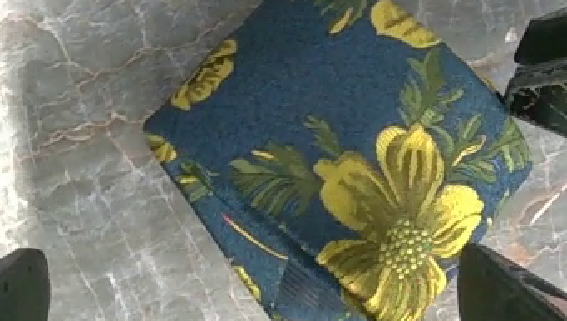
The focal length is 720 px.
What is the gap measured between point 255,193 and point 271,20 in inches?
1.70

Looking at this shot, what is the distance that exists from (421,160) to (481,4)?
0.312 feet

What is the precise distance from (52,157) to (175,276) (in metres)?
0.054

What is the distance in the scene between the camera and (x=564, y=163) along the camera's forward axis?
25.3 cm

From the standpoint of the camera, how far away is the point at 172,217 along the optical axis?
0.741ft

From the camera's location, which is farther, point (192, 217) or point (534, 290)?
point (192, 217)

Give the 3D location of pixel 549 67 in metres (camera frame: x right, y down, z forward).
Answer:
(0.059, -0.021, 0.163)

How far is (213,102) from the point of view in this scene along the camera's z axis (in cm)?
16.6

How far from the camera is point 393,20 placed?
16.4cm

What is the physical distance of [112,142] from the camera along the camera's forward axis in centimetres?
21.7

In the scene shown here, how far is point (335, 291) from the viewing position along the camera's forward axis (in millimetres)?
160

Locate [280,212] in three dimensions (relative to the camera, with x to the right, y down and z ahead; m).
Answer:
(-0.001, 0.011, 0.156)

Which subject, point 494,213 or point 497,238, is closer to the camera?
point 494,213

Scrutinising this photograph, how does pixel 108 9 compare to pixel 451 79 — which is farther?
pixel 108 9

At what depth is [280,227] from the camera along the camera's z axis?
15.6cm

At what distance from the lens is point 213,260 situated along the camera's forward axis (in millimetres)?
232

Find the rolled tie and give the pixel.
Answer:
(341, 173)
